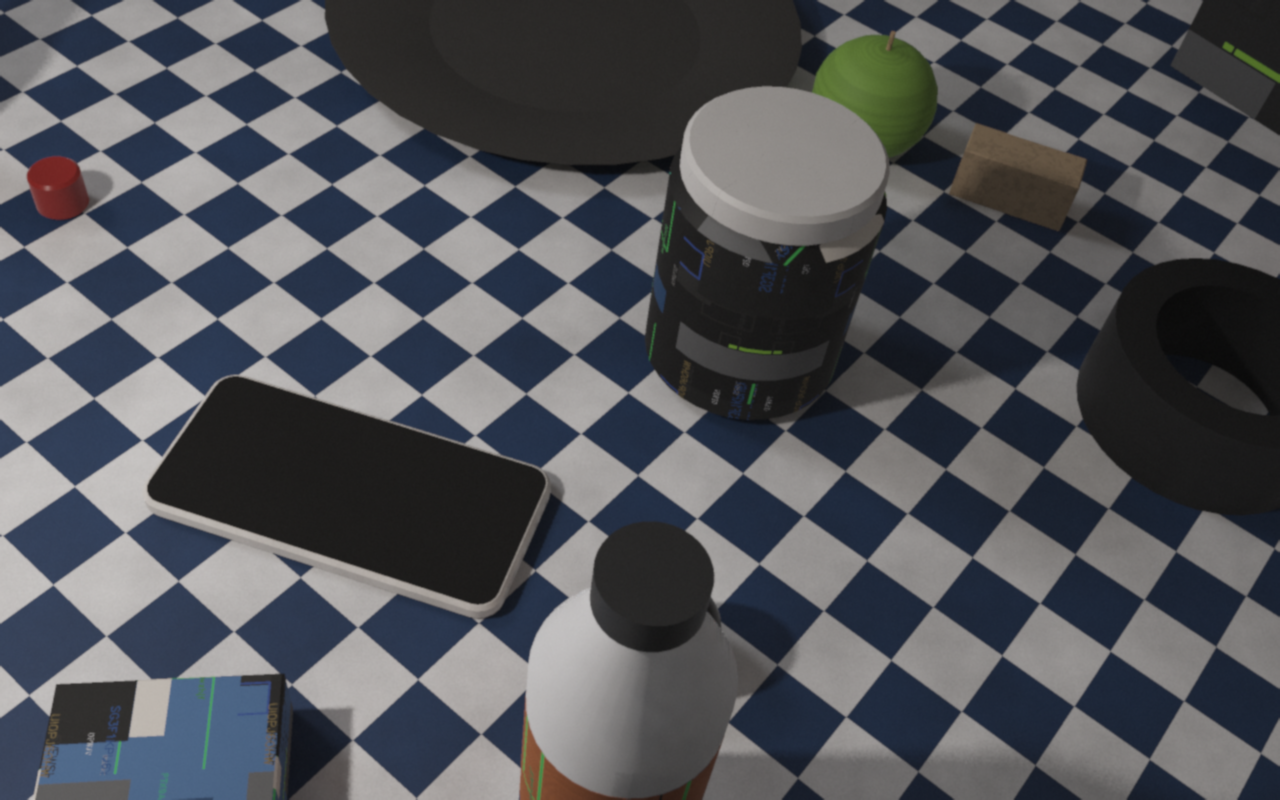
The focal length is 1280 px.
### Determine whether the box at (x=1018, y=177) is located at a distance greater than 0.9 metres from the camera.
no

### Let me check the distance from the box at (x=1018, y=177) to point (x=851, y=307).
It's about 0.178 metres.

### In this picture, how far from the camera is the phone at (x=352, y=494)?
Roughly 0.515 metres from the viewpoint.

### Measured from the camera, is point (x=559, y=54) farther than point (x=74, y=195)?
yes

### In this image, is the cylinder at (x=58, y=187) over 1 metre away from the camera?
no

